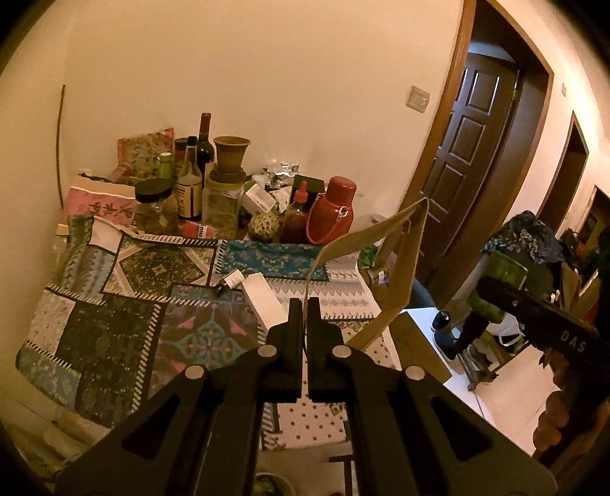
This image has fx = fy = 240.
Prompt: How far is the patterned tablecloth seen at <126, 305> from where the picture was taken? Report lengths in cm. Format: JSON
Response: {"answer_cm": 32.6}

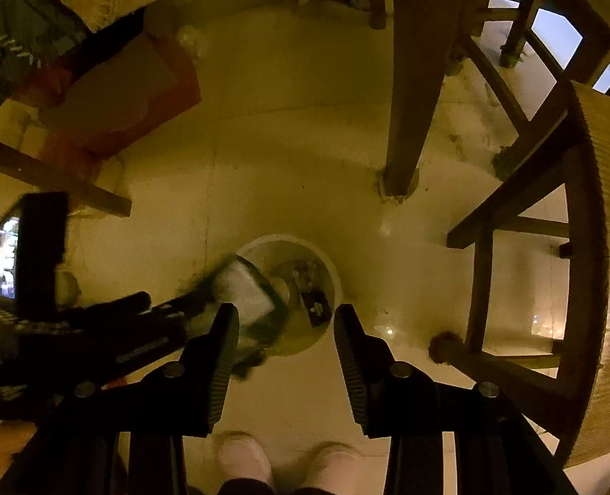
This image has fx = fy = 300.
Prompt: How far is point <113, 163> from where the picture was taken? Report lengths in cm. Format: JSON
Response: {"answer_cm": 69.0}

